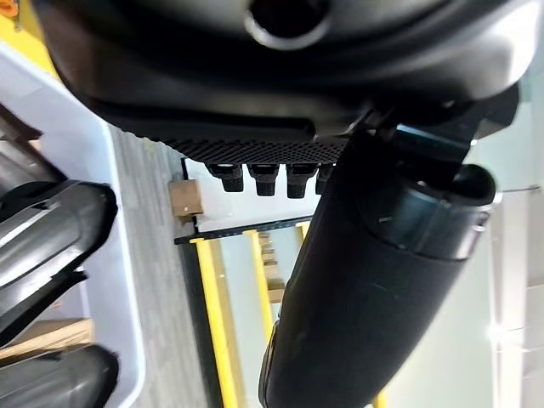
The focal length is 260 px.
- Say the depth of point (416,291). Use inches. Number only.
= 2.3
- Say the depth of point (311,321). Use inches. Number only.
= 2.7
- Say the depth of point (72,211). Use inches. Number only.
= 15.4
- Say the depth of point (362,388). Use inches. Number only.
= 2.8
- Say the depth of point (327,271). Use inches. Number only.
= 2.5
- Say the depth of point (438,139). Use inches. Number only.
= 2.0
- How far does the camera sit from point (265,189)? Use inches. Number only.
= 7.0
